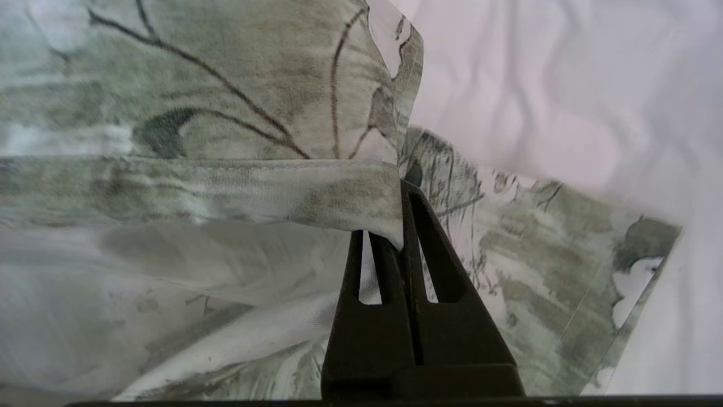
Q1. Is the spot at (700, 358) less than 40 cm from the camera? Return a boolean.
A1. True

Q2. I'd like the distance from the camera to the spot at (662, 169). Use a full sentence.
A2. The camera is separated from the spot at (662, 169) by 19.6 cm.

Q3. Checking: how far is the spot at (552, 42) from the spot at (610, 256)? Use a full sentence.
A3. A string stretched from the spot at (552, 42) to the spot at (610, 256) would measure 13.4 cm.

